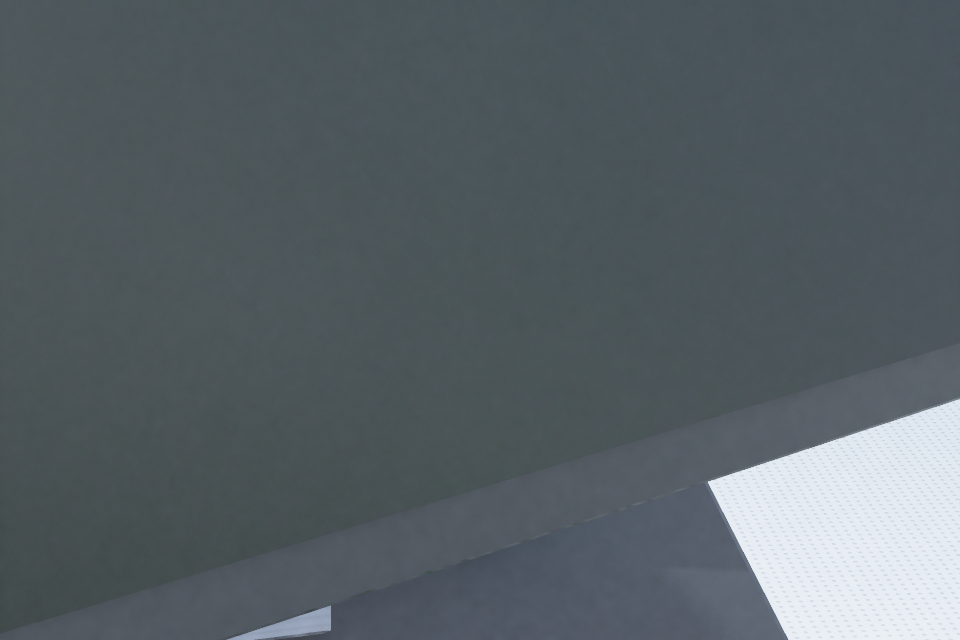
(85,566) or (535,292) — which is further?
(535,292)

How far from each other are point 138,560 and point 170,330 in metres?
0.031

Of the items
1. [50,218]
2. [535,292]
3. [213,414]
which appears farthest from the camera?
[535,292]

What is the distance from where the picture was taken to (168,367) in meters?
0.278

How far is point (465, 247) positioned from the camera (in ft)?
1.005

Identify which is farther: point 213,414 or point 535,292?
point 535,292

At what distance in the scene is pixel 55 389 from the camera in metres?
0.268

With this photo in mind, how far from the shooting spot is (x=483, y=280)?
310 mm

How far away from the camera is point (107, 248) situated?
268mm

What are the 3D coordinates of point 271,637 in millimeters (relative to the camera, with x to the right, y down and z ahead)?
(-44, 67, 455)

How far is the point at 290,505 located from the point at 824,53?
0.382ft

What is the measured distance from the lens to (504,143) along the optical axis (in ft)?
1.004

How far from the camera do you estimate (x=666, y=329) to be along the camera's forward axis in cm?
33.8

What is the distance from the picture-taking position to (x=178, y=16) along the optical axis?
266 millimetres

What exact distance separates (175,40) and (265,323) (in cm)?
4.1

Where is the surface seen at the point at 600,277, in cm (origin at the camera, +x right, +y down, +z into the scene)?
(1.8, -0.6, 32.6)

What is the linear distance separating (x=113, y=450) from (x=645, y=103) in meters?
0.098

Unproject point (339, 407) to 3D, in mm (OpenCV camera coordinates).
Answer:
(-19, 12, 299)

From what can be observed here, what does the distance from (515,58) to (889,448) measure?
7.063ft

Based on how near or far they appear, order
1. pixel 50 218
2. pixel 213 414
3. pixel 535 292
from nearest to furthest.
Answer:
1. pixel 50 218
2. pixel 213 414
3. pixel 535 292

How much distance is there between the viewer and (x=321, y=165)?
286mm

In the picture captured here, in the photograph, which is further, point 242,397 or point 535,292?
point 535,292

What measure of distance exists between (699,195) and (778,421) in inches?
1.90
